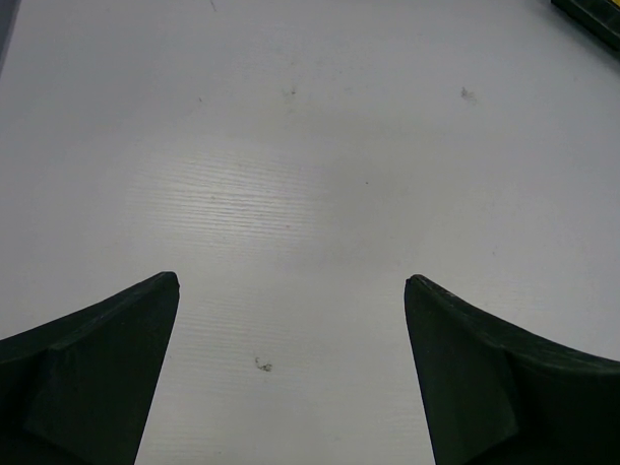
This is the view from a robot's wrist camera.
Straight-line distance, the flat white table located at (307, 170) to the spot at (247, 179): 6 cm.
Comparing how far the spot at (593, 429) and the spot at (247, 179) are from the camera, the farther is the spot at (247, 179).
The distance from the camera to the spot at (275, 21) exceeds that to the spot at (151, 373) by 31 cm.
